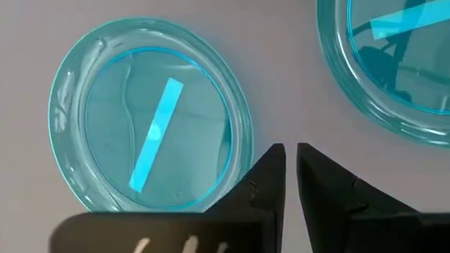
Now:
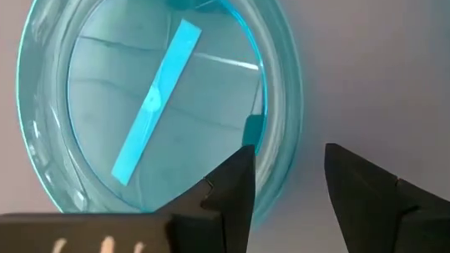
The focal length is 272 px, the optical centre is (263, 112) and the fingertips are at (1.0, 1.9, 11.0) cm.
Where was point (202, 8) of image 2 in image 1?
[181, 69]
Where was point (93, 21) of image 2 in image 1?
[99, 85]
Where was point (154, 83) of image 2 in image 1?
[153, 121]
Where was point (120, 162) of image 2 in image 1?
[134, 178]
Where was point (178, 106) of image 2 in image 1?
[172, 136]
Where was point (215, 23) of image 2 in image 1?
[192, 79]
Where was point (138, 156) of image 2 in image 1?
[147, 172]
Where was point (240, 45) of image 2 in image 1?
[211, 94]
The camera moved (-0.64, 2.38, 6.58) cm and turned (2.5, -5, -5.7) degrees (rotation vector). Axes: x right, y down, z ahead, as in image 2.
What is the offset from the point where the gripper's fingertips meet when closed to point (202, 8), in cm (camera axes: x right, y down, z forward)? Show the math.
In image 1: (181, 69)
Lens distortion: small
Corrected for the turn = (181, 69) rotated by (-2.5, 5, 5.7) degrees = (211, 75)
Disparity in y = 75 - 8 = 67 px
Pixels from centre = 75 - 112 = -37 px
Depth = (focal length * move down - pixels from centre * move ahead) / disparity = (272 * 2.38 - (-37) * 6.58) / 67 = (647.36 - (-243.46)) / 67 = 890.82 / 67 = 13.3 cm
Right of the camera = (x - centre x) * depth / focal length = (202 - 263) * 13.3 / 272 = -3.0 cm
Down from the camera = (y - centre y) * depth / focal length = (8 - 112) * 13.3 / 272 = -5.1 cm
From the fingertips = (right, down, depth) - fingertips = (-3.0, -5.1, 13.3) - (1.0, 1.9, 11.0) = (-4.0, -7.0, 2.3) cm
Between the fingers? no
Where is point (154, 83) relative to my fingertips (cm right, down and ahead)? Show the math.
In image 1: (153, 121)
Lens distortion: small
Corrected for the turn = (153, 121) rotated by (-2.5, 5, 5.7) degrees = (179, 123)
Disparity in y = 123 - 83 = 40 px
Pixels from centre = 123 - 112 = 11 px
Depth = (focal length * move down - pixels from centre * move ahead) / disparity = (272 * 2.38 - 11 * 6.58) / 40 = (647.36 - 72.38) / 40 = 574.98 / 40 = 14.4 cm
Right of the camera = (x - centre x) * depth / focal length = (154 - 263) * 14.4 / 272 = -5.8 cm
Down from the camera = (y - centre y) * depth / focal length = (83 - 112) * 14.4 / 272 = -1.5 cm
From the fingertips = (right, down, depth) - fingertips = (-5.8, -1.5, 14.4) - (1.0, 1.9, 11.0) = (-6.8, -3.4, 3.4) cm
Between the fingers? no
